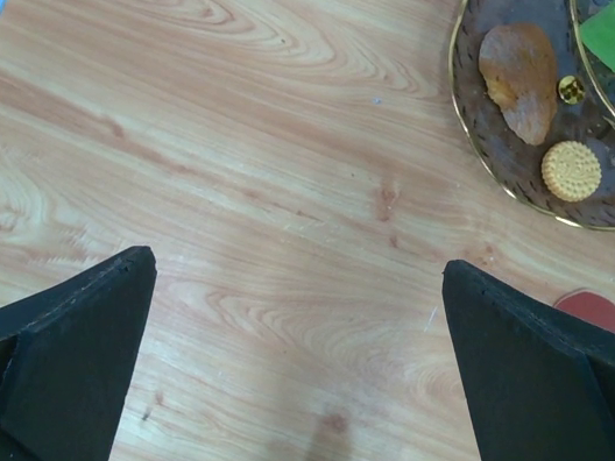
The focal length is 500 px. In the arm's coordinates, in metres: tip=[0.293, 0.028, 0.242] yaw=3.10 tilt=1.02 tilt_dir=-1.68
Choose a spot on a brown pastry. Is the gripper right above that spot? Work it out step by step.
Brown pastry: at (518, 69)
Where the gripper would land: (264, 271)
Gap right in the picture ≈ 0.191 m
Gap up in the picture ≈ 0.159 m
Picture right, in the arm's axes = (cos(yaw), sin(yaw)) = (cos(3.10), sin(3.10)) = (-0.999, 0.042)
Picture up, in the arm's axes = (-sin(yaw), cos(yaw)) = (-0.042, -0.999)
Move = gap right * picture right + gap up * picture up = 0.191 * (-0.999, 0.042) + 0.159 * (-0.042, -0.999) = (-0.197, -0.151) m
Goal = tip + move = (0.293, 0.028) + (-0.197, -0.151) = (0.096, -0.123) m
Length of the move = sqrt((-0.197)^2 + (-0.151)^2) = 0.248 m
Lined up (within 0.02 m)? 0.248 >= 0.02, so no
